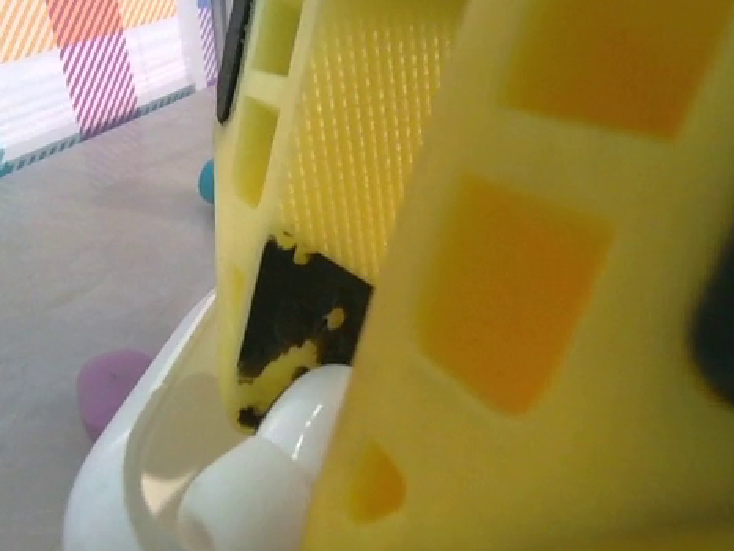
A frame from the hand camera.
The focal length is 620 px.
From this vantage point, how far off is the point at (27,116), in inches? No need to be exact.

It's about 24 in away.

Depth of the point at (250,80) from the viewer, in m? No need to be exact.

Looks like 0.07 m.

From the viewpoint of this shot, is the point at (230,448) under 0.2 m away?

Yes.

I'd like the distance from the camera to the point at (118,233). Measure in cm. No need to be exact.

49 cm, roughly.

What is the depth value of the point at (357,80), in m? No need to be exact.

Around 0.05 m.

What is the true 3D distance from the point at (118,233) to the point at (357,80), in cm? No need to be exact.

~48 cm

